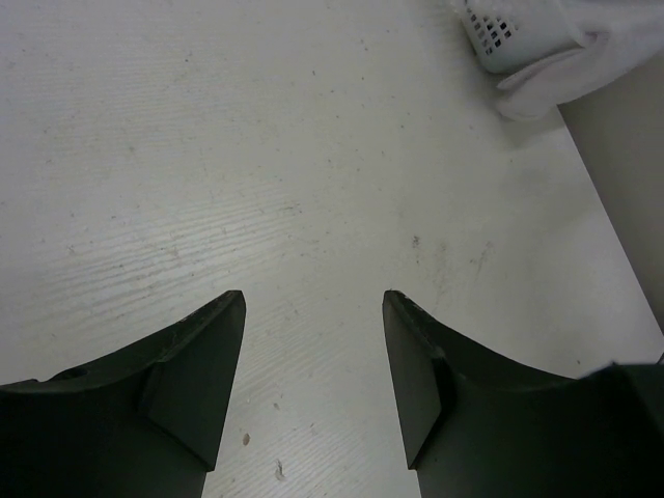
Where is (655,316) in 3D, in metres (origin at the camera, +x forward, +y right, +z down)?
(0.578, 0.478, 0.090)

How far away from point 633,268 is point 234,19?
62.3cm

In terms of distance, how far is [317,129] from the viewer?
31.1 cm

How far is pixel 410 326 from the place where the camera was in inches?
4.13

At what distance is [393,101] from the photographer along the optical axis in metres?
0.37

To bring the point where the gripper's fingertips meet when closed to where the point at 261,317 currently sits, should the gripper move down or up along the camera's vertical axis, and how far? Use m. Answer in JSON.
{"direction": "down", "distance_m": 0.022}

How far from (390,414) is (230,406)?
11.6 cm

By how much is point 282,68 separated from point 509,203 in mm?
274

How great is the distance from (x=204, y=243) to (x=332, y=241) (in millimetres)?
92

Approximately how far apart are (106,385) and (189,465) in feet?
0.13

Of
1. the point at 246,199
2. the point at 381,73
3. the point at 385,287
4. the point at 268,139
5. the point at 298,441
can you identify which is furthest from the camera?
the point at 381,73

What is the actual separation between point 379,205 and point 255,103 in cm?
12.1

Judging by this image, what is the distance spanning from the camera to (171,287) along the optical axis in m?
0.22

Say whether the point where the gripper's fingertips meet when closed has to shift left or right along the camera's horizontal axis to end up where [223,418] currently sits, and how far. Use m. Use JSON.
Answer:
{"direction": "left", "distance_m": 0.027}

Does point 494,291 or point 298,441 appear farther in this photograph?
point 494,291

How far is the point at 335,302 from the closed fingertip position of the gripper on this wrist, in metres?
0.13

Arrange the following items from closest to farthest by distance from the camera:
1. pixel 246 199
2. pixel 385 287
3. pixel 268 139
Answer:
pixel 246 199
pixel 268 139
pixel 385 287

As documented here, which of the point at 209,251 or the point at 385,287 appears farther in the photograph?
the point at 385,287

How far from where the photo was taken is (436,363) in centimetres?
8.1

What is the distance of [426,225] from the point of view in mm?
349

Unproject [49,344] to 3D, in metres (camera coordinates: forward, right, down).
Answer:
(0.188, -0.129, 0.042)

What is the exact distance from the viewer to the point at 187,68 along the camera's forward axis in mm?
264

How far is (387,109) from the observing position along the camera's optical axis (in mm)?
361

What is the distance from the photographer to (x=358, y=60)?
358mm

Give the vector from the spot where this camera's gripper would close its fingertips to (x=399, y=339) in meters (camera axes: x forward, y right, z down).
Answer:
(-0.031, 0.027, 0.008)

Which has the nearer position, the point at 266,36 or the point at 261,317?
the point at 261,317

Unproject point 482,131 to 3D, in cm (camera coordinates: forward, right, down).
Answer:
(43.8, 17.3, -13.4)
